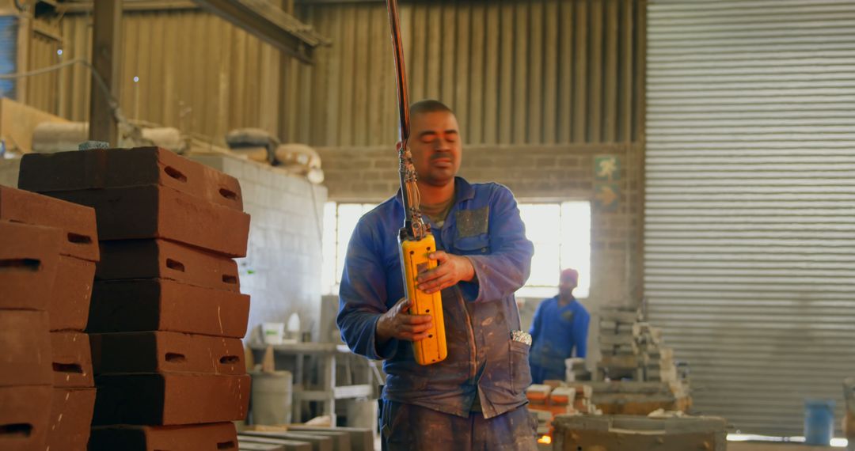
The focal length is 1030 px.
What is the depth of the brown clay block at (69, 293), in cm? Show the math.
Endpoints: (76, 258), (65, 330)
Real size ≈ 23.9 cm
Size in pixels = √((76 - 65)² + (330 - 258)²) = 73 px
Distance from the camera = focal length × real size / size in pixels = 1030 × 23.9 / 73 = 337.2 cm
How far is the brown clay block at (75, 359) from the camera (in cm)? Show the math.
Endpoints: (72, 331), (72, 388)
Real size ≈ 18.4 cm
Size in pixels = 388 - 331 = 57 px
Distance from the camera = focal length × real size / size in pixels = 1030 × 18.4 / 57 = 332.5 cm
